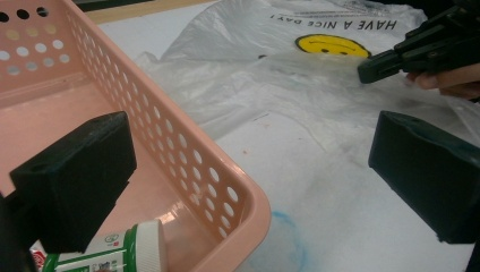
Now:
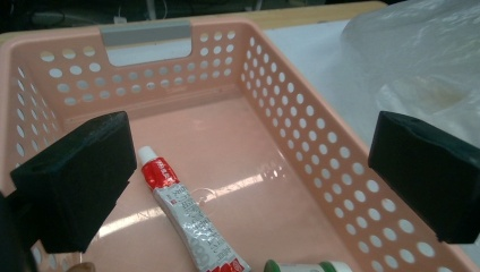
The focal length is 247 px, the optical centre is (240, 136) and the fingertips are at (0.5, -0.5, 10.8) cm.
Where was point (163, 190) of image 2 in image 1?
out of view
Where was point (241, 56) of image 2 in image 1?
[71, 37]
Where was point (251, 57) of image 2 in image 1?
[80, 39]
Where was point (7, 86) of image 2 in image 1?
out of view
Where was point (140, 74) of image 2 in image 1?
out of view
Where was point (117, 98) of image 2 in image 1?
out of view
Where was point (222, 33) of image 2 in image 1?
[28, 10]
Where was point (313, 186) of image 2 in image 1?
[160, 162]
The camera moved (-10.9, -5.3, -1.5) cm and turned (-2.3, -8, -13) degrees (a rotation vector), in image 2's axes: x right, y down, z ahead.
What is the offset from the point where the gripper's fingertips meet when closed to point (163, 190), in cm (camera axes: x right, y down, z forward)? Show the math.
Same point in image 1: out of view, so can't triangulate
Depth: about 19.7 cm
Right of the camera = (x - centre x) * depth / focal length = (163 - 240) * 19.7 / 247 = -6.1 cm
Down from the camera = (y - centre y) * depth / focal length = (190 - 136) * 19.7 / 247 = 4.3 cm
Offset = (right, down, depth) - fingertips = (-6.1, 4.3, 19.7) - (0.5, -0.5, 10.8) = (-6.6, 4.8, 8.9) cm
Between the fingers? no
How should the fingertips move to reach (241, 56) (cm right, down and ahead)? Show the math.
Same point in image 1: (71, 37)
Lens distortion: small
With the camera's turn undone = (71, 37) rotated by (2.3, 8, 13) degrees = (140, 3)
Shift in x = 140 - 241 = -101 px
Pixels from centre = 140 - 240 = -100 px
Depth = (focal length * move right - pixels from centre * move ahead) / shift = (247 * (-10.9) - (-100) * (-1.5)) / (-101) = (-2692.3 - 150) / (-101) = -2842.3 / (-101) = 28.1 cm
Right of the camera = (x - centre x) * depth / focal length = (241 - 240) * 28.1 / 247 = 0.1 cm
Down from the camera = (y - centre y) * depth / focal length = (56 - 136) * 28.1 / 247 = -9.1 cm
Offset = (right, down, depth) - fingertips = (0.1, -9.1, 28.1) - (0.5, -0.5, 10.8) = (-0.4, -8.6, 17.3) cm
Between the fingers? no
